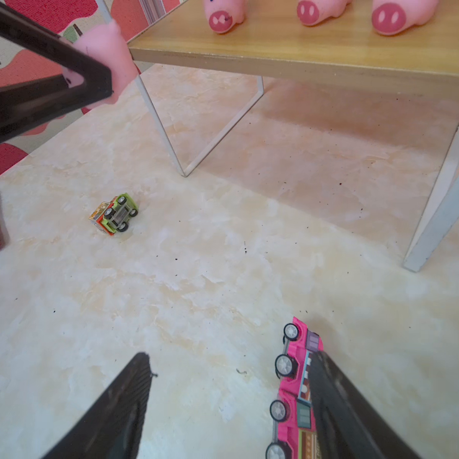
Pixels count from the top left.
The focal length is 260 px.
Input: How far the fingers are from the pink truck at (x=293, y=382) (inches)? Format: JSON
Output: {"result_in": 4.2}
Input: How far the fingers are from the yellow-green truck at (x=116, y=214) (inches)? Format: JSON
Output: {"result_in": 10.9}
